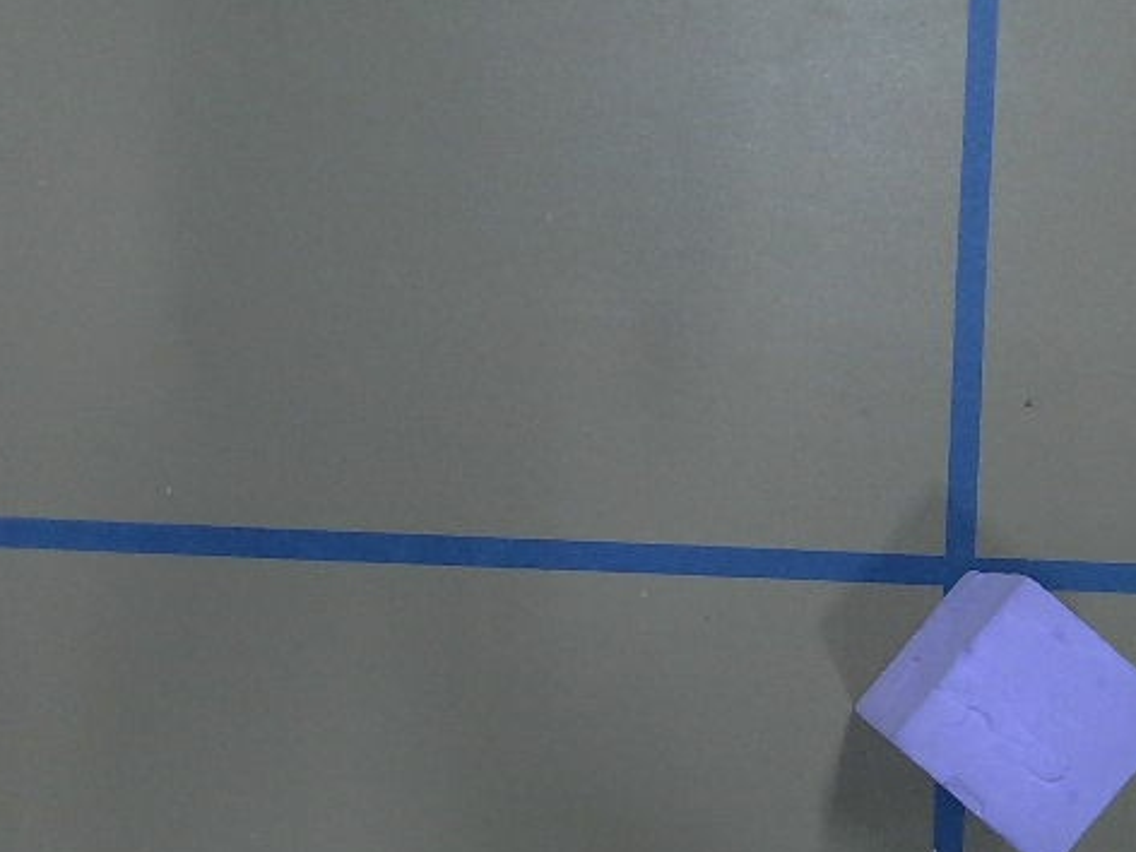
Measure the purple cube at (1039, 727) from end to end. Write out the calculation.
Real size ≈ 7.4 cm
Edges: (923, 626), (1115, 793)
Size in pixels = √((1115 − 923)² + (793 − 626)²) = 254 px
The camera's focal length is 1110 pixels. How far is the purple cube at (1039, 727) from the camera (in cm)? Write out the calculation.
Depth = focal length × real size / size in pixels = 1110 × 7.4 / 254 = 32.3 cm
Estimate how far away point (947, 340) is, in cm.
36.9
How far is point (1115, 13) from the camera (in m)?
0.37
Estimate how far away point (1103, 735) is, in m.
0.31
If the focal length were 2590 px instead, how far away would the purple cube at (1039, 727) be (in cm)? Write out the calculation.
Depth = focal length × real size / size in pixels = 2590 × 7.4 / 254 = 75.5 cm
